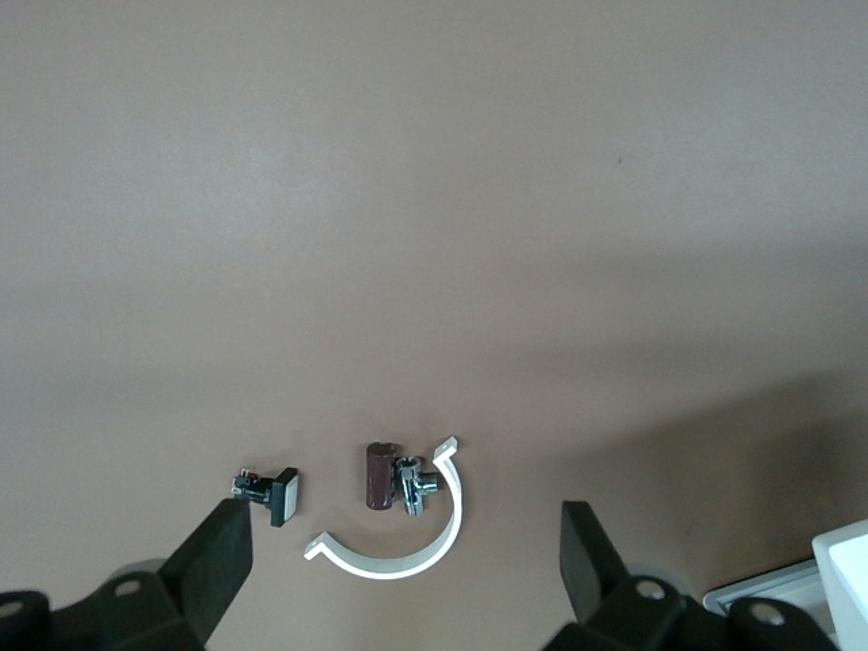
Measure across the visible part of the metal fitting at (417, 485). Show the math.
Actual size ≈ 6.1 cm
Edge pixels: (417, 457), (417, 516)
Size in the image = 516 - 457 = 59 px
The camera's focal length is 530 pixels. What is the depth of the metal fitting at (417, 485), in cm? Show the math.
Depth = focal length × actual size / size in the image = 530 × 6.1 / 59 = 54.8 cm
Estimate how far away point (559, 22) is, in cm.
44.9
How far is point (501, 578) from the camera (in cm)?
56.5
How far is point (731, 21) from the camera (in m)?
0.447
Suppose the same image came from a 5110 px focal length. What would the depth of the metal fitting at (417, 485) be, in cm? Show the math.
Depth = focal length × actual size / size in the image = 5110 × 6.1 / 59 = 528.3 cm
